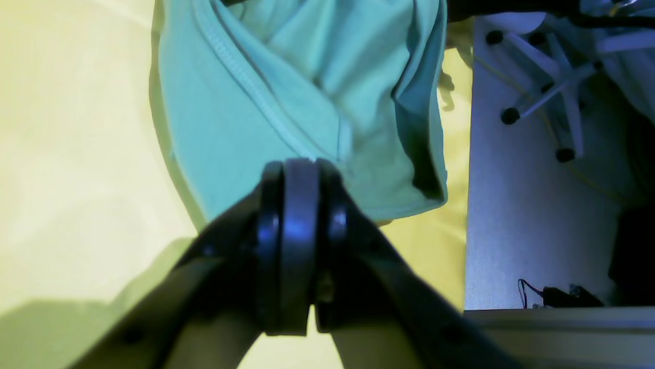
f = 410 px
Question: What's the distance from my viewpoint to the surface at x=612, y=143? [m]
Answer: 2.739 m.

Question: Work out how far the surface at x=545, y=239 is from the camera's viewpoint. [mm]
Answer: Close to 2102 mm.

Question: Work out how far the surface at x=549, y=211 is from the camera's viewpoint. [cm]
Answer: It's 217.9 cm away.

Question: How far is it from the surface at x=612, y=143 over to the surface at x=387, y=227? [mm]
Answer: ~2993 mm

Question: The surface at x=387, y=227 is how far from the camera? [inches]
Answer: It's 12.0 in away.

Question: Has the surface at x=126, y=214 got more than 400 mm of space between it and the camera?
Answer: nope

